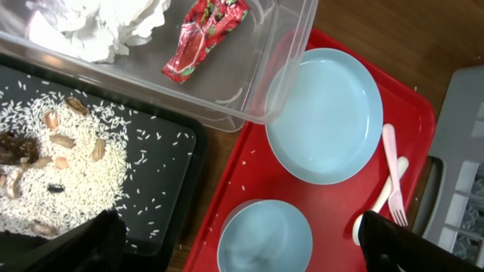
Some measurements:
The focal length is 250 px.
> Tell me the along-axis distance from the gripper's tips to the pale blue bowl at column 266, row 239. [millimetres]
168 mm along the approach axis.
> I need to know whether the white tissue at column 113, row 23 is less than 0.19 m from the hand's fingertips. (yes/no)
no
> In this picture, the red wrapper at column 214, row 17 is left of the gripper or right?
Left, that's it.
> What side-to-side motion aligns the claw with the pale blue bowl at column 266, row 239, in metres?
Close to 0.033 m to the right.
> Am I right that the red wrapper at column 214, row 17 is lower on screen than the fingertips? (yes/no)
No.
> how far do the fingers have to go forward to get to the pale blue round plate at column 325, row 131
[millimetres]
Estimated 249 mm.
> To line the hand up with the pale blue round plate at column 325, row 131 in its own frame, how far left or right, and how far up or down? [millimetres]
Go 119 mm to the right and 76 mm down.
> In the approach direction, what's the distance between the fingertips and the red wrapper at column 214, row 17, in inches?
10.0 in from the fingertips.
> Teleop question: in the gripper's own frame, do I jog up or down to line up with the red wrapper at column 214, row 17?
In the tool frame, pointing straight at the red wrapper at column 214, row 17 requires the gripper to move up.
